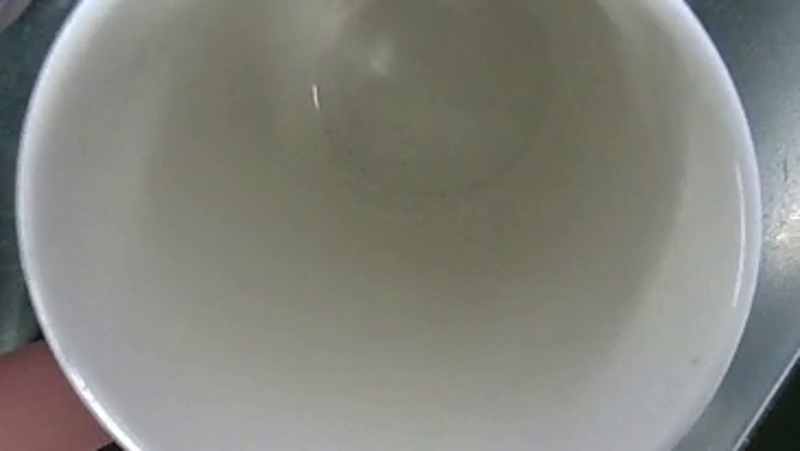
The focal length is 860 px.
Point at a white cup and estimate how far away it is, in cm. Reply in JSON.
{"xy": [390, 204], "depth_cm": 17.8}
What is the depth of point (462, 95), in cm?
17.2
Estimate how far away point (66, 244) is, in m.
0.100
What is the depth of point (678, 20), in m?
0.079
